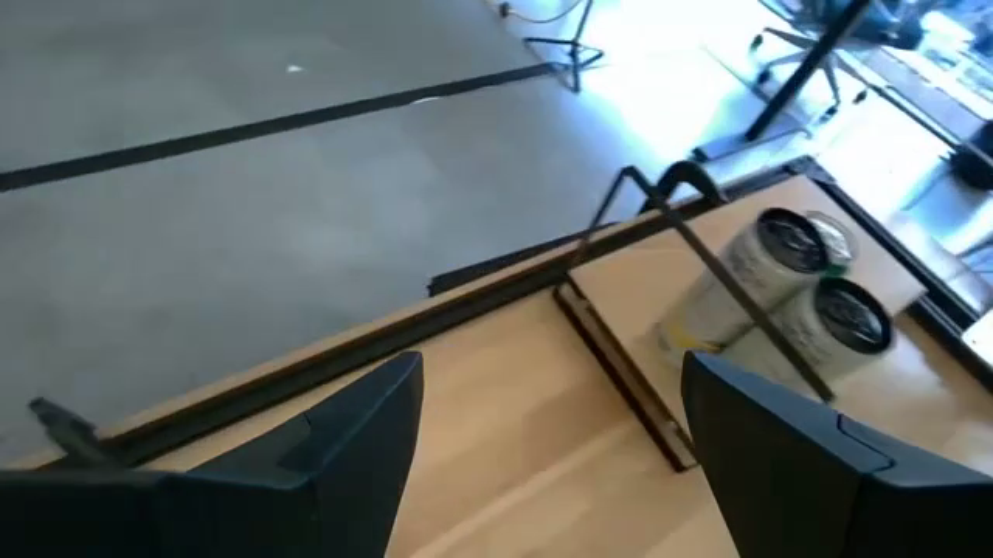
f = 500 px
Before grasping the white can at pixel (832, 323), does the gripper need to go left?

No

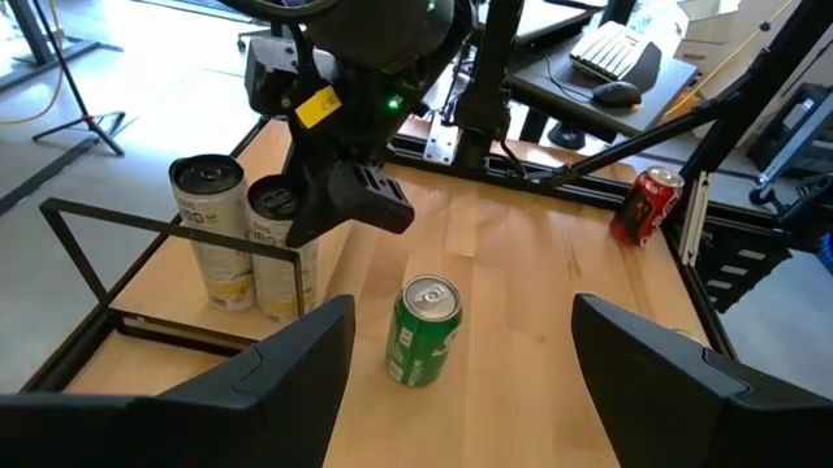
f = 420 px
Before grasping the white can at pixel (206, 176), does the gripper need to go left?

Yes

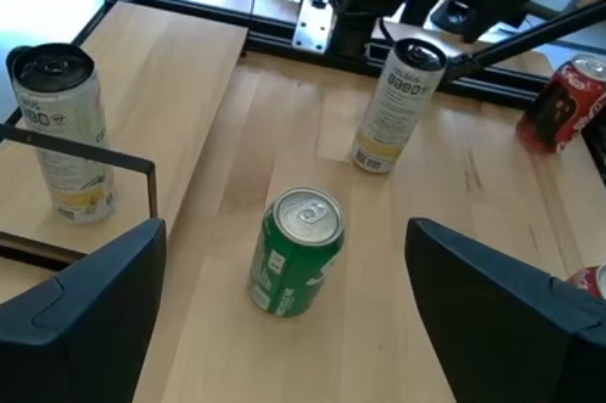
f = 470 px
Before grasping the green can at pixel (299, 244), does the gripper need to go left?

No

